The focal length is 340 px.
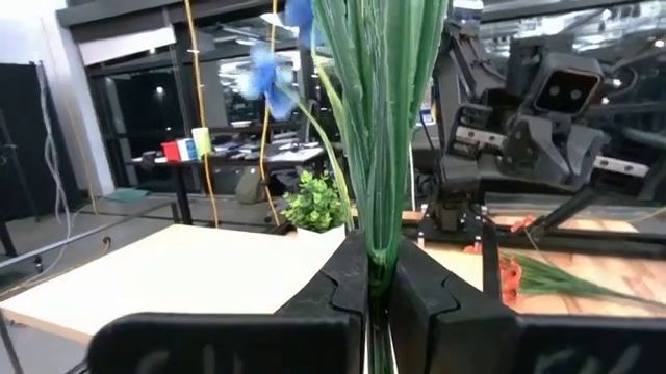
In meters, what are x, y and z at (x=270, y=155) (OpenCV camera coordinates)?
(-0.446, -0.236, 2.277)

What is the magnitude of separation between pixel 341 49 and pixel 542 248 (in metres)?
0.672

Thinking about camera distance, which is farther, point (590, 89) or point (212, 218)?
point (212, 218)

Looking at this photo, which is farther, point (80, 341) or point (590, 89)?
point (590, 89)

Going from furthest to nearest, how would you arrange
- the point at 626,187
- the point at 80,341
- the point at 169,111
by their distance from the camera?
the point at 169,111 → the point at 626,187 → the point at 80,341

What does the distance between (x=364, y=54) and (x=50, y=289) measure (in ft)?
1.242

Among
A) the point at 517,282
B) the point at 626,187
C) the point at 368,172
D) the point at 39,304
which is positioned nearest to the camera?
the point at 368,172

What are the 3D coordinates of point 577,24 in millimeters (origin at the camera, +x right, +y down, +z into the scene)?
(2382, -1643, 3291)

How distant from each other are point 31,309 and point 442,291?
36.5 cm

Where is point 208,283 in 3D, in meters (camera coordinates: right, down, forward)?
(-0.116, 0.085, 0.306)

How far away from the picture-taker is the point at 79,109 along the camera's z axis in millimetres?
3814

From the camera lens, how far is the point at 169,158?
242.8 cm

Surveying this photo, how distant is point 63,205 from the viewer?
11.809ft

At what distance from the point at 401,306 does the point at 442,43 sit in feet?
1.991

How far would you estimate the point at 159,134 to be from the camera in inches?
159.01

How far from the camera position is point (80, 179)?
3.831 m

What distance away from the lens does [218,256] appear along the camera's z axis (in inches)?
14.19

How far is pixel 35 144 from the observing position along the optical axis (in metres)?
3.275

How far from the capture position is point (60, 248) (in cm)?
303.9

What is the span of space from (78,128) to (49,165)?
23.14 inches

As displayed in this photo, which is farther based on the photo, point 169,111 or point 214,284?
point 169,111

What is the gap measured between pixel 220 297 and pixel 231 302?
0.048 feet

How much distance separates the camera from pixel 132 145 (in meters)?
4.147
